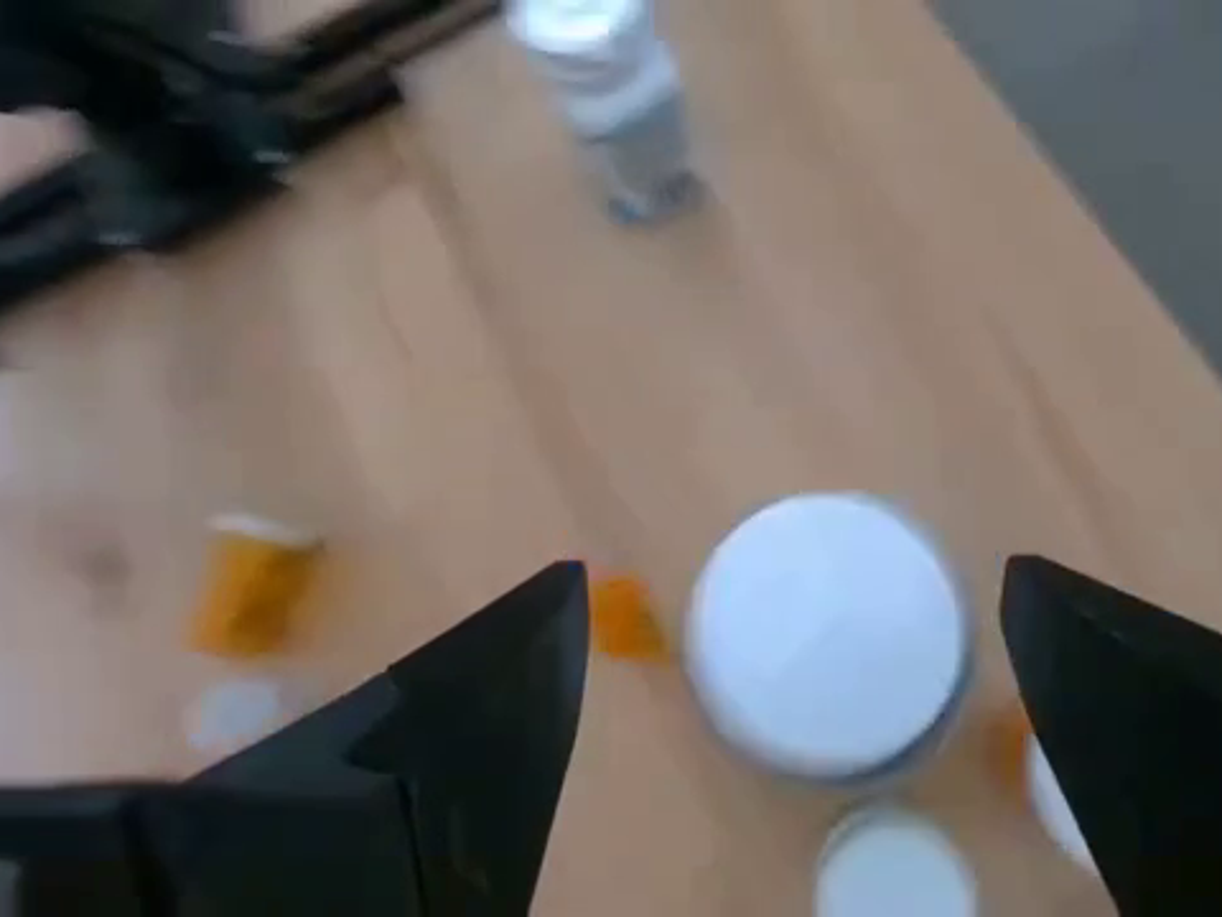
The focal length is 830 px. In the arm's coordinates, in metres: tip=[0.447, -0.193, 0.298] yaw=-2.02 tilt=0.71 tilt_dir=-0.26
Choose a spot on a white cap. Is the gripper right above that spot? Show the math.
White cap: at (826, 632)
Going straight down, the gripper lands at: (837, 662)
Offset right in the picture ≈ -0.002 m
Offset up in the picture ≈ 0.006 m
Picture right, in the arm's axes = (cos(yaw), sin(yaw)) = (cos(-2.02), sin(-2.02)) = (-0.434, -0.901)
Picture up, in the arm's axes = (-sin(yaw), cos(yaw)) = (0.901, -0.434)
Move = offset right * picture right + offset up * picture up = -0.002 * (-0.434, -0.901) + 0.006 * (0.901, -0.434) = (0.006, -0.001) m
New position = tip + move = (0.447, -0.193) + (0.006, -0.001) = (0.453, -0.194) m
Distance to move = sqrt(0.006^2 + (-0.001)^2) = 0.006 m
Lined up (within 0.02 m)? 0.006 < 0.02, so yes
